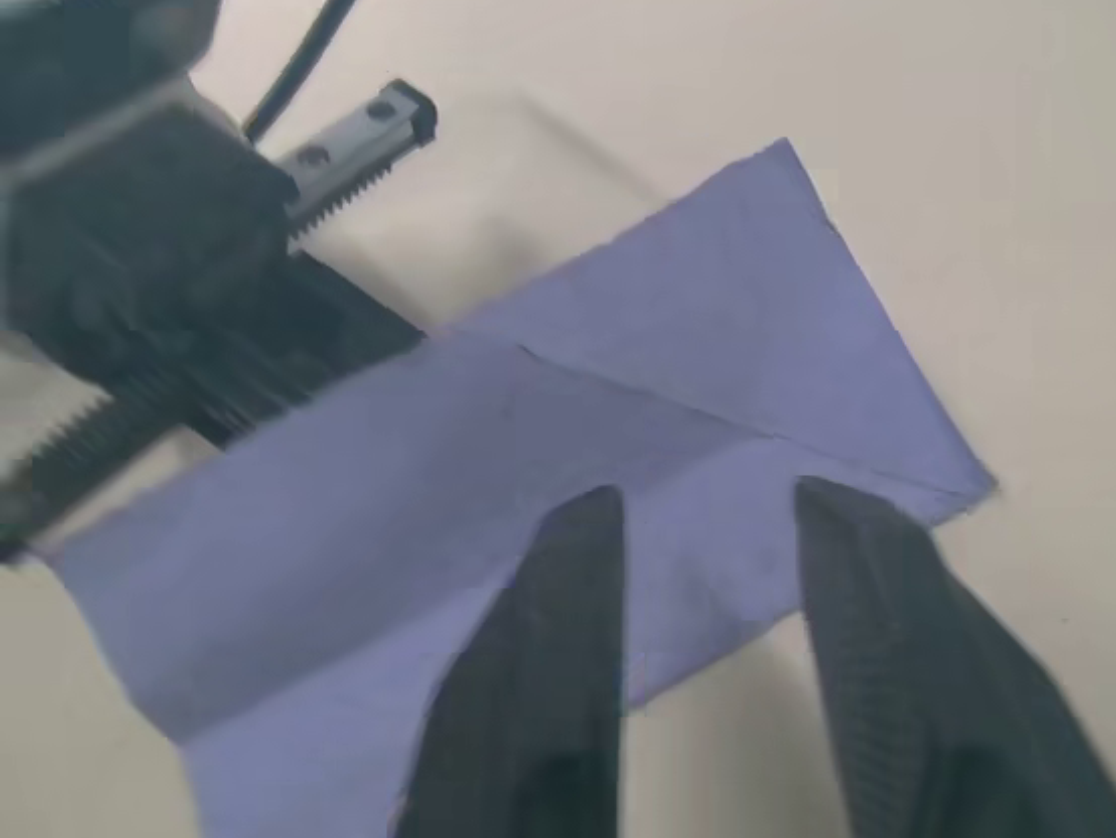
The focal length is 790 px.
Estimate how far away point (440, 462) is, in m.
0.131
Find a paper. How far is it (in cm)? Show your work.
Pixel: (285, 603)
Edges: (169, 734), (885, 319)
Span in pixels = sqrt((885 - 169)**2 + (734 - 319)**2) = 828 px
Real span ~ 14.1 cm
Distance = focal length * real span / span in pixels = 790 * 14.1 / 828 = 13.5 cm
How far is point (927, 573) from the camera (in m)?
0.072
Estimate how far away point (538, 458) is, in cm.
13.3
